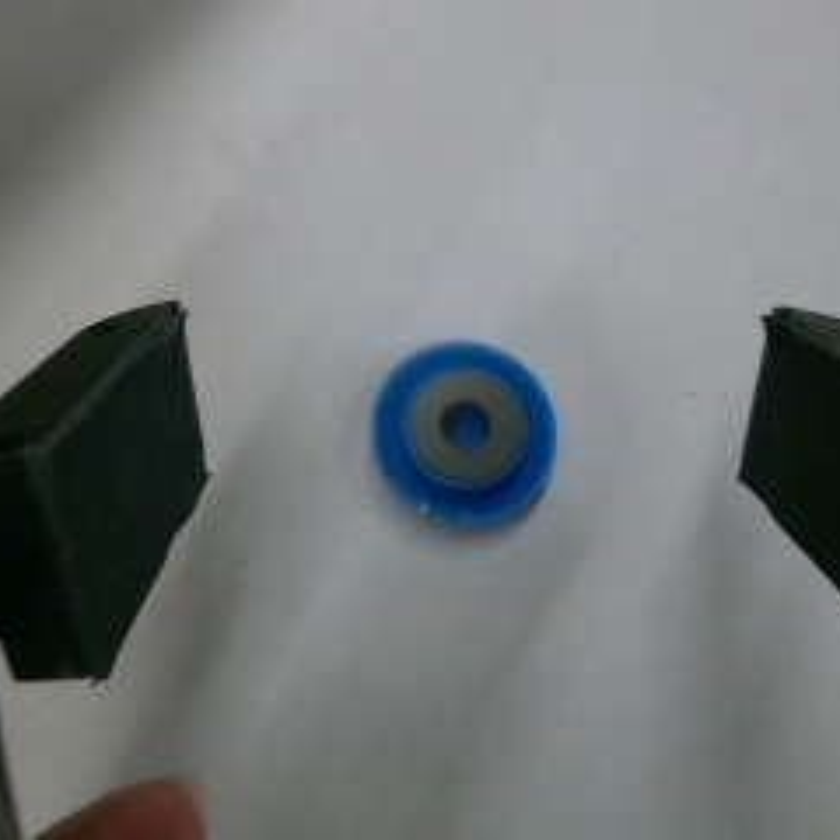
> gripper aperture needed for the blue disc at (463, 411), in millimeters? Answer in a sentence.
To fit around the blue disc at (463, 411), the fingers should spread 29 millimeters.
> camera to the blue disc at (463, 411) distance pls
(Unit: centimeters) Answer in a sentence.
The range from the camera to the blue disc at (463, 411) is 12.3 centimeters.
